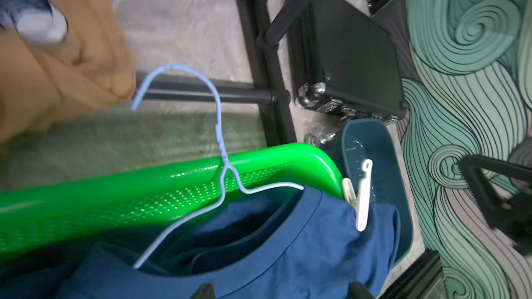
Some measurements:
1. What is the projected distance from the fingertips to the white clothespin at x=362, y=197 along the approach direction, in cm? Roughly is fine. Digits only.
13
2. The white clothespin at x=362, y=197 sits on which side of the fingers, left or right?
right
